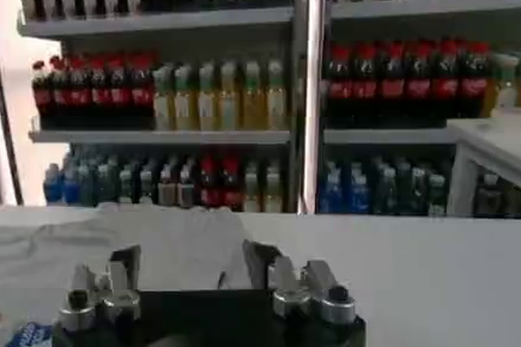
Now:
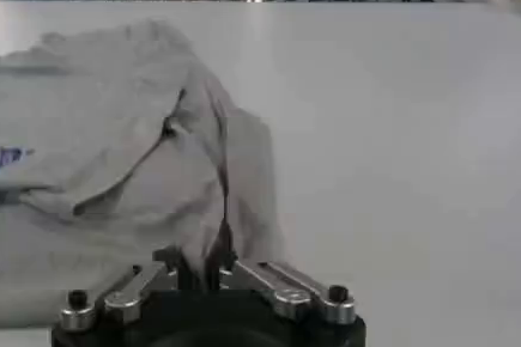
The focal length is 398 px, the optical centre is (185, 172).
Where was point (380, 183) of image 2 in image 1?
out of view
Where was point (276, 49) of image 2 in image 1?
[367, 295]
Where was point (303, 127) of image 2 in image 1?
out of view
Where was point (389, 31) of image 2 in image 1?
out of view
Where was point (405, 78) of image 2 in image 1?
out of view
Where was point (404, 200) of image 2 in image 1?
out of view
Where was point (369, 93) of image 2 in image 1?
out of view
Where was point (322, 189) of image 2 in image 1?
out of view
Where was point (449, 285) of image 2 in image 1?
out of view
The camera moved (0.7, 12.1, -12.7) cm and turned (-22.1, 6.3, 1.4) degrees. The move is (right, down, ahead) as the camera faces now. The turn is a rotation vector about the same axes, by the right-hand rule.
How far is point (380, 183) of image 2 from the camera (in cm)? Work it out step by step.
Match in image 1: out of view, so can't triangulate
Depth by eye ≈ 31.5 cm
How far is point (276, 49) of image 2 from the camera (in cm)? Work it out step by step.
Match in image 1: (367, 295)
Lens distortion: small
Corrected for the turn = (367, 295) rotated by (22.1, -6.3, -1.4) degrees = (311, 132)
Shift in y = 132 − 49 = 83 px
Pixels from centre = 132 − 172 = -40 px
Depth = (focal length × move down − pixels from centre × move ahead) / shift = (398 × 12.1 − (-40) × (-12.7)) / 83 = (4815.8 − 508) / 83 = 4307.8 / 83 = 51.9 cm
